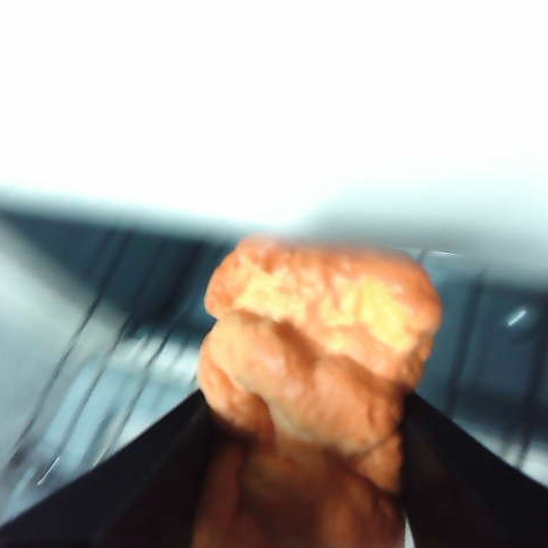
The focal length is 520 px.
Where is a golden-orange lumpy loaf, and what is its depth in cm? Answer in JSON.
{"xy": [315, 351], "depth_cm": 9.8}
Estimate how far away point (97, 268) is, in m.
0.239
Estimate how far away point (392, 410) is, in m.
0.096
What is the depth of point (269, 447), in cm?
9.8
